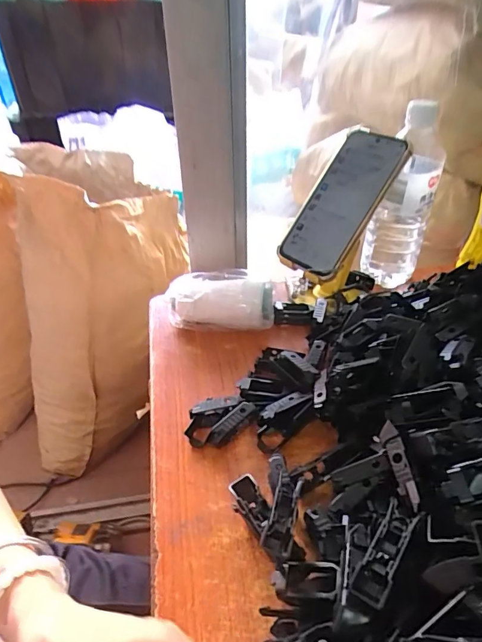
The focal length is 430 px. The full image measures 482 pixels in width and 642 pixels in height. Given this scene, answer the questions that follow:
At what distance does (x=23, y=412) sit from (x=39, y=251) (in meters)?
0.476

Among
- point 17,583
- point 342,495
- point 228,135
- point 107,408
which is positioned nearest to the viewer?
point 17,583

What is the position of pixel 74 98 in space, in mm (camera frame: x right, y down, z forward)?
(-479, -639, 1220)

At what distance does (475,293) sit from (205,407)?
0.842ft

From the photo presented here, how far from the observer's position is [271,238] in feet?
3.813

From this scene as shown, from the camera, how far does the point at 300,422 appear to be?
0.364 metres

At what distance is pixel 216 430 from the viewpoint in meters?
0.358

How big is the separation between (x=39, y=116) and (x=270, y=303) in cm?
112.5

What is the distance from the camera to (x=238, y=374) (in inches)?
17.12

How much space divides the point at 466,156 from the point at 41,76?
3.778 feet

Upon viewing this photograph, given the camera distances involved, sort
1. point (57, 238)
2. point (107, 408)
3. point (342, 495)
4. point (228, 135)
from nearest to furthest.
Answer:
point (342, 495) < point (228, 135) < point (57, 238) < point (107, 408)

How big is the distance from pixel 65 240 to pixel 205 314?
41.7cm

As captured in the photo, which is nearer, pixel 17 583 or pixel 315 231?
pixel 17 583

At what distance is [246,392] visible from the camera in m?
0.396

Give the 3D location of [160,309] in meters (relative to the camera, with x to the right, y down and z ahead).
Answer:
(-0.098, -0.014, 0.517)

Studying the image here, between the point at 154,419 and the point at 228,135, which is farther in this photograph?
the point at 228,135

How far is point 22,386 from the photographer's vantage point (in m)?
1.017

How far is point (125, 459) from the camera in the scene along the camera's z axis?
100.6cm

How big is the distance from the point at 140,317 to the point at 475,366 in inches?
22.52

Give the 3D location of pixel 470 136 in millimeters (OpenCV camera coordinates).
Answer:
(320, -257, 593)

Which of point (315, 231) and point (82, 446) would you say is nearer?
point (315, 231)

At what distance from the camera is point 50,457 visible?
98.4 cm

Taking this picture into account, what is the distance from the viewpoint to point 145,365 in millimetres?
833
